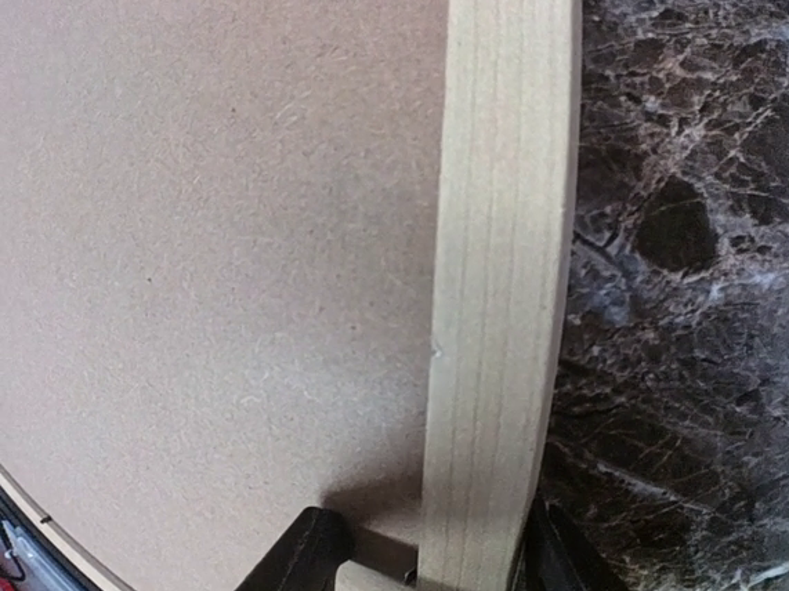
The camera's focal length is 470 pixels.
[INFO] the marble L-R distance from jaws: right: 0.058m
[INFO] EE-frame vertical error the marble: up: 0.023m
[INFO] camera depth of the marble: 0.081m
